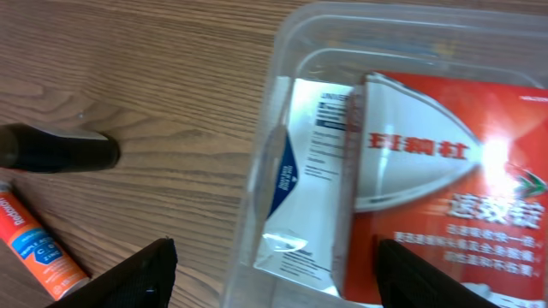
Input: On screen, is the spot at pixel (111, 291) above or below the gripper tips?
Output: The spot at pixel (111, 291) appears below the gripper tips in the picture.
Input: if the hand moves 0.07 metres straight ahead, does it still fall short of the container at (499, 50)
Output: Yes
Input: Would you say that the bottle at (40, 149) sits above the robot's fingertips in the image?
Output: Yes.
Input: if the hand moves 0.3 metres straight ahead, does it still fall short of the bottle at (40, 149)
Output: No
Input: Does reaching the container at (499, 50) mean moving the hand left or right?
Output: Hmm, right.
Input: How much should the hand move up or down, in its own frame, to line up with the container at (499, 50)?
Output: It's 0.056 metres up in the gripper's frame.
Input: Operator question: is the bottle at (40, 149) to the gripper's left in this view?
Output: Yes
